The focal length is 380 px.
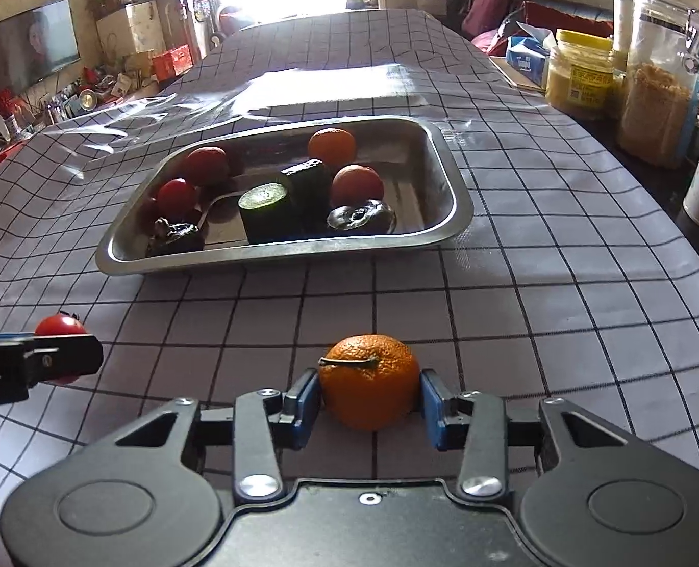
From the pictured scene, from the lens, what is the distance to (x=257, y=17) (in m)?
3.635

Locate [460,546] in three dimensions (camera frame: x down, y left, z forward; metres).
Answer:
(0.037, -0.015, 0.042)

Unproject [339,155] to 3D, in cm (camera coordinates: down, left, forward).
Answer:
(-10.3, 0.9, 29.5)

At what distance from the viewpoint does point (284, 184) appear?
10.14 inches

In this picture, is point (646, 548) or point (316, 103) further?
point (316, 103)

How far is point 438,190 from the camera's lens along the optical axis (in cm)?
24.3

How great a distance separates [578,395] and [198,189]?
0.331 m

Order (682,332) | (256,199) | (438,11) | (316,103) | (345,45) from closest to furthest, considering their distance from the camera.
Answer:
(682,332) → (256,199) → (316,103) → (345,45) → (438,11)

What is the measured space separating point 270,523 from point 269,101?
0.490m

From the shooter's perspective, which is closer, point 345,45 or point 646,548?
point 646,548

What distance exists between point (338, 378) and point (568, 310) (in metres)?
0.142

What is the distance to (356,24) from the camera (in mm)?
674

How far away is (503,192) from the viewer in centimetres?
27.3

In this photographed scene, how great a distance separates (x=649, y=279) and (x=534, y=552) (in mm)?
235

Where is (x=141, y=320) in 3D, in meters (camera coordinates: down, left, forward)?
(0.024, 0.135, 0.219)

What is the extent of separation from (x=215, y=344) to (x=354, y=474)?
105mm

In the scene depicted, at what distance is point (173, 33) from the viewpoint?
10.753 feet

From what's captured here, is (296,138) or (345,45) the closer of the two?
(296,138)

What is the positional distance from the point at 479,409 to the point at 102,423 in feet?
0.635

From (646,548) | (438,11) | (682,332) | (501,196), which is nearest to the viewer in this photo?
(646,548)

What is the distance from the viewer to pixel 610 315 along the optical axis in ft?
0.594

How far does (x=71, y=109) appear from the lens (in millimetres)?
2483

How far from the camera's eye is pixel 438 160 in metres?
0.252
